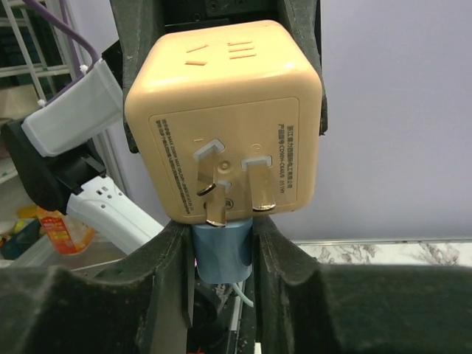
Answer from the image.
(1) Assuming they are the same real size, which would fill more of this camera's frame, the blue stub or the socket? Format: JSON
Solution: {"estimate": "the socket"}
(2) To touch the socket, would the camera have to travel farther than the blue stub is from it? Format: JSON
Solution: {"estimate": "no"}
